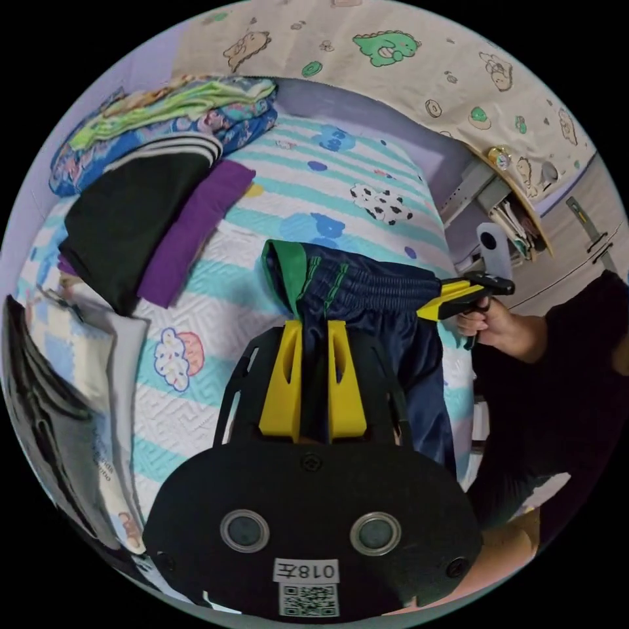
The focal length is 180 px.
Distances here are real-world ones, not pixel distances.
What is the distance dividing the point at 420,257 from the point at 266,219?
0.396m

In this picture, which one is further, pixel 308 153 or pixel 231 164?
pixel 308 153

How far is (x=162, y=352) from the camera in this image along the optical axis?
203 millimetres

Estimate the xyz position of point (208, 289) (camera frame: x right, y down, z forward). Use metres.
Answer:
(-0.166, -0.045, 0.255)

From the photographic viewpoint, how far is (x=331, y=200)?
42.3 cm

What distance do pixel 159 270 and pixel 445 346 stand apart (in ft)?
1.787

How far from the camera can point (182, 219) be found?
0.743 feet

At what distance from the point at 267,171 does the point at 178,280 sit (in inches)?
15.85

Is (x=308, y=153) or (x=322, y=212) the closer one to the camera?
(x=322, y=212)

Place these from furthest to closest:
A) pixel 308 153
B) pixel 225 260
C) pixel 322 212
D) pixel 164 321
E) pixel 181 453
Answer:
pixel 308 153, pixel 322 212, pixel 225 260, pixel 164 321, pixel 181 453

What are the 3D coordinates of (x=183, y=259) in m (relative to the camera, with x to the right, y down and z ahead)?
(-0.200, -0.090, 0.227)

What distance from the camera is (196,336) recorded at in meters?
0.228

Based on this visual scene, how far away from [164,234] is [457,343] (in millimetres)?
608

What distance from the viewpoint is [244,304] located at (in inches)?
10.40

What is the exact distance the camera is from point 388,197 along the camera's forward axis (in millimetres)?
518

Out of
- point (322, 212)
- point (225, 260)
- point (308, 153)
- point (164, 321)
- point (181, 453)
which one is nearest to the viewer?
point (181, 453)

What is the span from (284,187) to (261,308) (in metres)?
0.339

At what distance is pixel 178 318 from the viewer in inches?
8.91

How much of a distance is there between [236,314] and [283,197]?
1.006 ft

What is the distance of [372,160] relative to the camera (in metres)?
0.616

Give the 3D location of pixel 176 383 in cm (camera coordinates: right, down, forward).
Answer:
(-18.9, 8.7, 19.8)

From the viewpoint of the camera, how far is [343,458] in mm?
47

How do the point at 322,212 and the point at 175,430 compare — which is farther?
the point at 322,212
